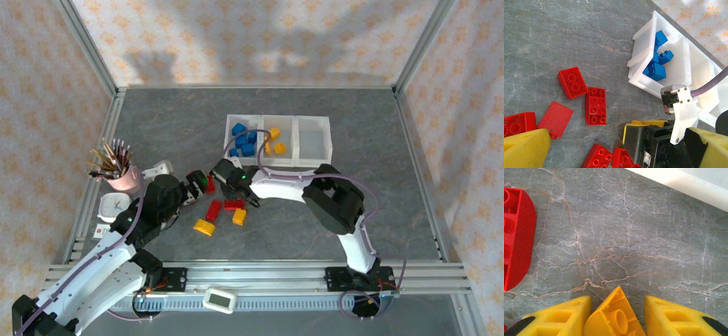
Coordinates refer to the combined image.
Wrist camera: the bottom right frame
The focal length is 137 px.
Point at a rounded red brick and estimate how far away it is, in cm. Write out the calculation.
Location: (514, 238)
Endpoints: (520, 188), (520, 281)
Span in pixels = 281 − 188 = 93 px
Actual span ≈ 6.0 cm
Distance = focal length × actual span ÷ span in pixels = 137 × 6.0 ÷ 93 = 8.8 cm
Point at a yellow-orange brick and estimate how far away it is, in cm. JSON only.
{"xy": [613, 315], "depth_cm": 6.7}
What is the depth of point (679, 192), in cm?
10.2
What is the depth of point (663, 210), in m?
0.102
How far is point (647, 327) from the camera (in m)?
0.084
